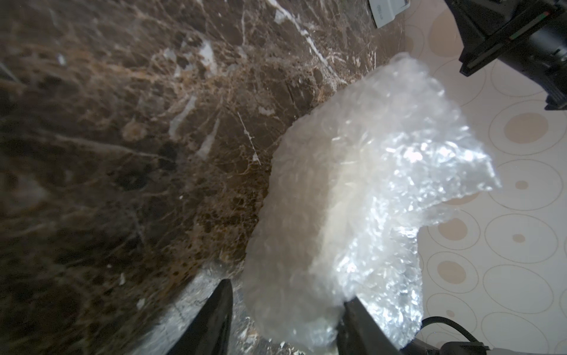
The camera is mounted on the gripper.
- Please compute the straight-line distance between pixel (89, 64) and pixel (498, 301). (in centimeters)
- 78 cm.
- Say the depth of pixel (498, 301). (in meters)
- 0.48 m.
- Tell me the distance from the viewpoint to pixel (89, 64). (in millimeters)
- 73 mm.
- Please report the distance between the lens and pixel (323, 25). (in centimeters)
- 19 cm.
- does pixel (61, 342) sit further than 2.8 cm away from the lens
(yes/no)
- Yes.
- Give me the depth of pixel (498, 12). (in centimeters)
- 22 cm.
